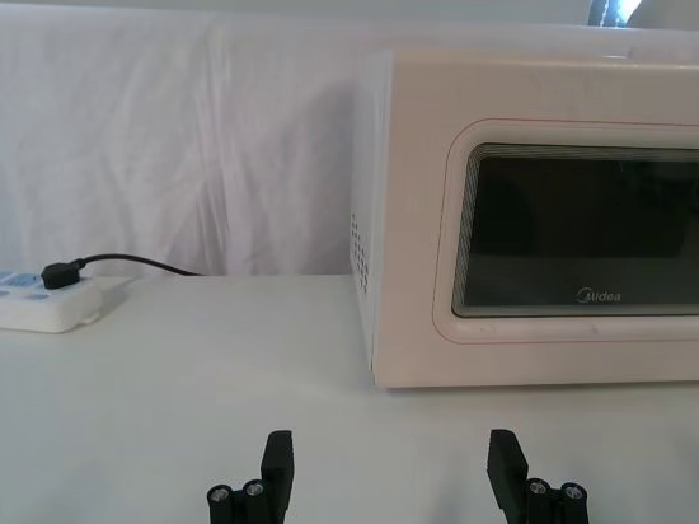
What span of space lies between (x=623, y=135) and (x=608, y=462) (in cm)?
21.4

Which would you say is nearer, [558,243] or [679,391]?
[558,243]

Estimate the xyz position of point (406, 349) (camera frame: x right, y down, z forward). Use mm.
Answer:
(41, 64, 367)

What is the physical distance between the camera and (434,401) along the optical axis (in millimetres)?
386

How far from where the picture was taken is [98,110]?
0.616m

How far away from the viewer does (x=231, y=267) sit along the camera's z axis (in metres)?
0.696

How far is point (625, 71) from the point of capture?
305mm

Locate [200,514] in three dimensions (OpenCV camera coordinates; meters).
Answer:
(-0.084, 0.142, 0.281)

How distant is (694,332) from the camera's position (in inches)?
15.16

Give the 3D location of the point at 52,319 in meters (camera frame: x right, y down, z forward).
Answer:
(-0.279, 0.055, 0.477)

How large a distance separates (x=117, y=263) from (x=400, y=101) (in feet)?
1.643

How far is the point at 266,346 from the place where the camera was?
0.465 metres

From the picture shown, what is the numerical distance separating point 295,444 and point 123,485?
0.348ft

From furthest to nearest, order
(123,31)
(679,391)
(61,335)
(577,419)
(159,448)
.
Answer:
(123,31), (61,335), (679,391), (577,419), (159,448)

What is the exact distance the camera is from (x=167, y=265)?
684 millimetres

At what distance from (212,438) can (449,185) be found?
232 mm

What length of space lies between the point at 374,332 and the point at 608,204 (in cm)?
18.7

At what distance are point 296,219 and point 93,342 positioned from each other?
0.988 ft

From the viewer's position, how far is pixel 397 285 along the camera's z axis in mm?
347

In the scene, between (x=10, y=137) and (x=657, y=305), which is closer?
(x=657, y=305)

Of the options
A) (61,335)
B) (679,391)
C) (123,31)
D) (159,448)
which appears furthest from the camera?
(123,31)

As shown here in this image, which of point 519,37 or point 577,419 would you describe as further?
point 519,37

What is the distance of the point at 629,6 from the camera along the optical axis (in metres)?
0.847
